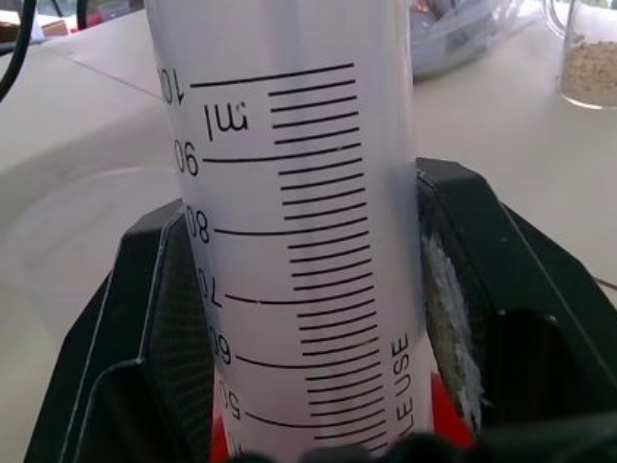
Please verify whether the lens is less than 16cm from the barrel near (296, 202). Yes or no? Yes.
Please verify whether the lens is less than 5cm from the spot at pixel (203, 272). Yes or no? No.
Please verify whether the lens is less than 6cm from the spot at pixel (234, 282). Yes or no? No.
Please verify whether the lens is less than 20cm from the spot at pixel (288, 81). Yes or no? Yes.
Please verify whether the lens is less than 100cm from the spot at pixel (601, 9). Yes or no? Yes.
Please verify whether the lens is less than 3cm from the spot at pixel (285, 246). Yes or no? No.
